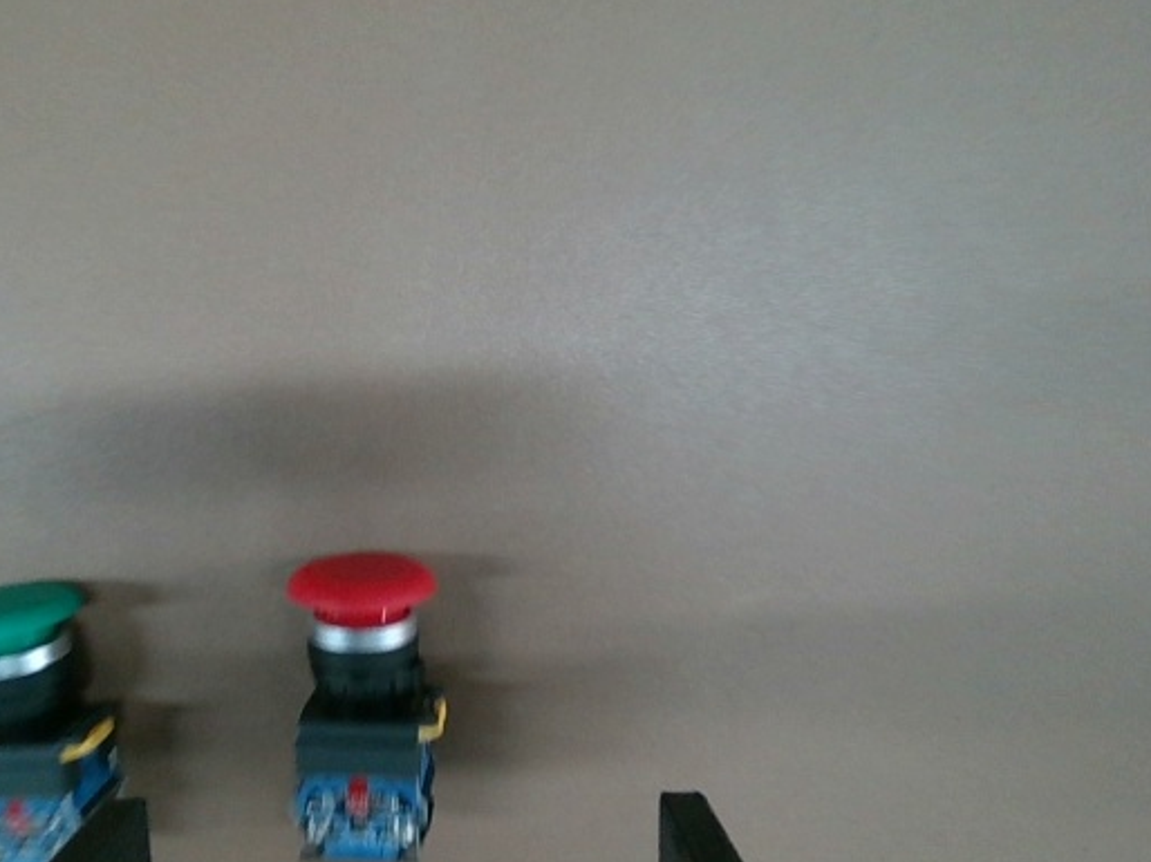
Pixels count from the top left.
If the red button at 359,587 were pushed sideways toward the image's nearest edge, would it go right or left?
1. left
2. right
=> 1
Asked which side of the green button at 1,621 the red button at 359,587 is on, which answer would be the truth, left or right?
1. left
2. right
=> 2
